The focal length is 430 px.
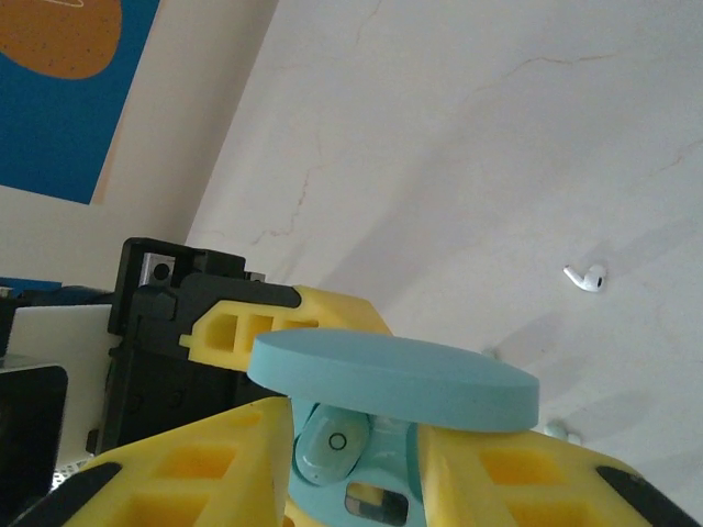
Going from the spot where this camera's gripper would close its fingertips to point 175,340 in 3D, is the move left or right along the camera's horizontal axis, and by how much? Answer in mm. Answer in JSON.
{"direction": "left", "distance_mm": 54}

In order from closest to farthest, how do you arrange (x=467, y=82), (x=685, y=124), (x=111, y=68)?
(x=685, y=124)
(x=467, y=82)
(x=111, y=68)

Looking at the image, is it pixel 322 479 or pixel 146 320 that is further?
pixel 146 320

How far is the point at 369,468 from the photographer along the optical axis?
10.1 cm

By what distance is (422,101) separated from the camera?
18.23 inches

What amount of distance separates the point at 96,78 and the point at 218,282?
0.569m

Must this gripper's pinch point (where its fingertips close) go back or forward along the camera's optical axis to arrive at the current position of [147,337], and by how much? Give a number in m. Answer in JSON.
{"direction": "forward", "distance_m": 0.041}

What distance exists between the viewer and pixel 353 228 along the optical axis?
19.47 inches

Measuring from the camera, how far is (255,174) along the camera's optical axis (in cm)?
60.5

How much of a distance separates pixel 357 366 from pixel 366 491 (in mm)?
46

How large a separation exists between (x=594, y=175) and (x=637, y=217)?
49 mm

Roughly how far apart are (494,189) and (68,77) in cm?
52.7

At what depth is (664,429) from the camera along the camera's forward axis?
1.012 feet

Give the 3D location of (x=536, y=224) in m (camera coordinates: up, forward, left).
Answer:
(0.034, 0.379, -0.165)

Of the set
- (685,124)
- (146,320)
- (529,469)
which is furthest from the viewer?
(685,124)

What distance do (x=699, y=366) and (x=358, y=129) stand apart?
0.390 metres

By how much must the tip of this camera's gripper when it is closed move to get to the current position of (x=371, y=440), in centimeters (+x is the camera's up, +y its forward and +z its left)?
(-0.8, 0.7, -0.4)

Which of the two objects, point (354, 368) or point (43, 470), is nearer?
point (354, 368)

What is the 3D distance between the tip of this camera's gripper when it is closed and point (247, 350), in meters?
0.044

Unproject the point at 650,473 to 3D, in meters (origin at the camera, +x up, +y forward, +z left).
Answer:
(-0.152, 0.310, -0.218)

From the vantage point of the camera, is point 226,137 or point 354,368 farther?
point 226,137

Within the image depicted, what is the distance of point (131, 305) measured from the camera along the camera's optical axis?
0.148 m

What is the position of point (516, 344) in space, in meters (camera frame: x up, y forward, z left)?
(-0.070, 0.375, -0.146)

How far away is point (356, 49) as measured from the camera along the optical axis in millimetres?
527

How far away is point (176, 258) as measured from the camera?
0.517 ft

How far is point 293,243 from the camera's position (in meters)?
0.544

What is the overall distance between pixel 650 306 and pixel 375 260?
25.1 cm
